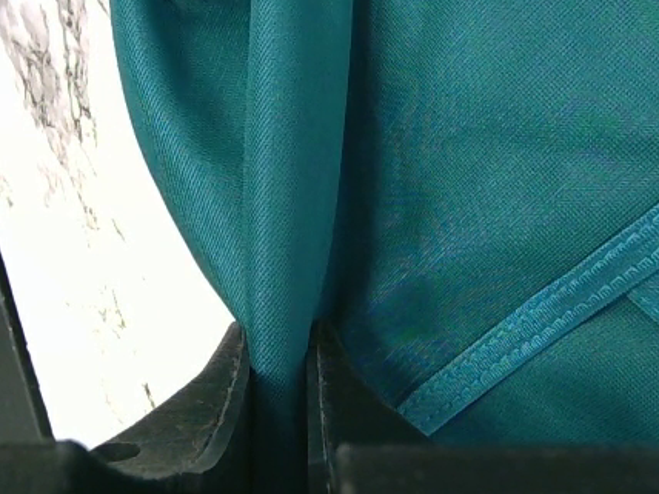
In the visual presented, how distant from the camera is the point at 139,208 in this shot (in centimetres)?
18.8

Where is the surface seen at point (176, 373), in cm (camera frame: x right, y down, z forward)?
(-4.9, 4.0, 19.0)

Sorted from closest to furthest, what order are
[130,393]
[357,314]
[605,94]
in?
[605,94]
[357,314]
[130,393]

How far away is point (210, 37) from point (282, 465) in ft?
0.289

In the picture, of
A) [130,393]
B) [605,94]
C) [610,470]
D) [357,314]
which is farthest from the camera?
[130,393]

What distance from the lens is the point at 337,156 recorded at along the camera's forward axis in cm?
12.3

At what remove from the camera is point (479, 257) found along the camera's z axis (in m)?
0.126

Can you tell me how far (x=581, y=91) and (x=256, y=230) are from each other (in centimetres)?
6.5

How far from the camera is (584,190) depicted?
11.5 cm

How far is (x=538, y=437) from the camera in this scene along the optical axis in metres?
0.126

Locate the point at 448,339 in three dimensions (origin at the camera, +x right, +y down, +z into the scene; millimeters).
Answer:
(26, 20, 133)

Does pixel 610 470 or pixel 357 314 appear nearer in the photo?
pixel 610 470

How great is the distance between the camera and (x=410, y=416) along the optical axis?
0.137m

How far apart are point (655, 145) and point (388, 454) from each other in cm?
9.6

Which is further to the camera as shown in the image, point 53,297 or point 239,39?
point 53,297

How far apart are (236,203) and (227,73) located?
29mm

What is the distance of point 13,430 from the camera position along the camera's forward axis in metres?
0.251

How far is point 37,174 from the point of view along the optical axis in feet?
0.707

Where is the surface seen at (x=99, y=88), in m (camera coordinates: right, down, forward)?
(-0.073, -0.050, 0.190)

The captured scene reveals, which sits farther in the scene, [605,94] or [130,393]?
[130,393]

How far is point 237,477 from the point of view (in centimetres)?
9.0
